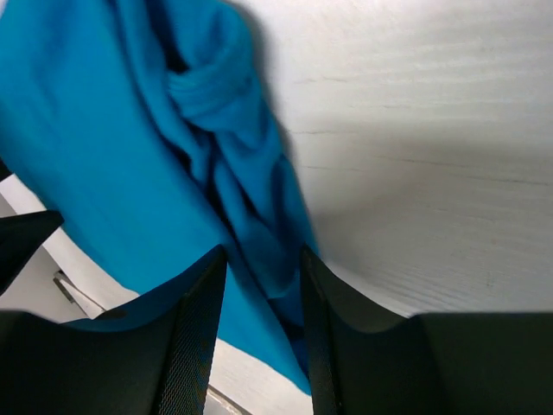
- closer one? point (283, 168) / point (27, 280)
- Point (283, 168).
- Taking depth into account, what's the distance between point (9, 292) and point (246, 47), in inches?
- 35.5 inches.
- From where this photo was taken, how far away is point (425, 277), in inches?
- 4.9 inches.
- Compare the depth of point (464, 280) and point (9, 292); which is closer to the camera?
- Point (464, 280).
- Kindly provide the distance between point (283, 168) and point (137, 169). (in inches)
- 2.6 inches.
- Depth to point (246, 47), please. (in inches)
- 3.9 inches.
